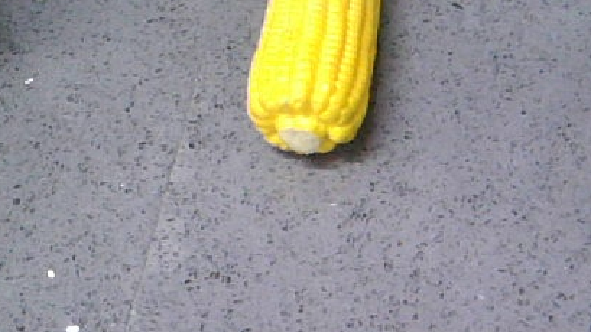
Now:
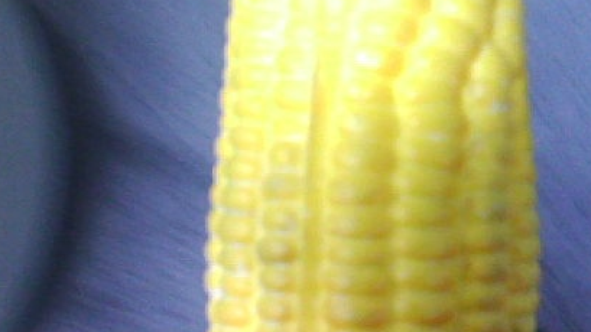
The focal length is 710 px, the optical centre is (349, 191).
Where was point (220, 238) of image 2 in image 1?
moved
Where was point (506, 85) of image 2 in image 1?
moved
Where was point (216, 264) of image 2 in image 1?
moved
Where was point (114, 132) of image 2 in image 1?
out of view
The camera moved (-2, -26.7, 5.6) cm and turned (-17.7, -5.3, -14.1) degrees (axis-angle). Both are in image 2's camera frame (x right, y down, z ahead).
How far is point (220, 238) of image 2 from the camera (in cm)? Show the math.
In image 1: it moved, so can't triangulate
Estimated depth ≈ 8.7 cm
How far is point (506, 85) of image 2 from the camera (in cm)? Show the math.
In image 1: it moved, so can't triangulate
Estimated depth ≈ 8.8 cm
